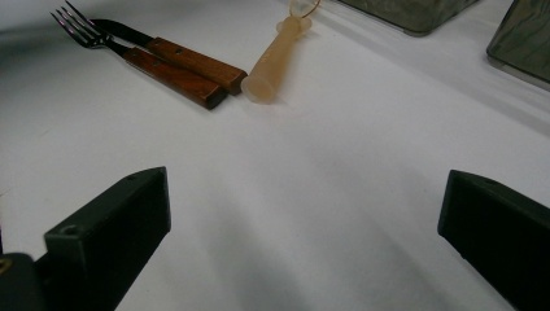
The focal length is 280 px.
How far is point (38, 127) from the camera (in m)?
0.188
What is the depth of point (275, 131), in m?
0.156
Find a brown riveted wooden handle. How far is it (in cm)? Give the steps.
Position in the image: (182, 80)
Opposite edges: (168, 86), (179, 67)
Span in the image = √((179 - 168)² + (86 - 67)²) = 22 px
Real span ≈ 1.5 cm
Depth = focal length · real span / span in the image = 280 · 1.5 / 22 = 19.1 cm
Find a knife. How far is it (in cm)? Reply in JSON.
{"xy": [218, 71], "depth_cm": 17.5}
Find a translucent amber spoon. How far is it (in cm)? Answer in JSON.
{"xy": [260, 84], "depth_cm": 16.2}
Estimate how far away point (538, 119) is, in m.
0.137
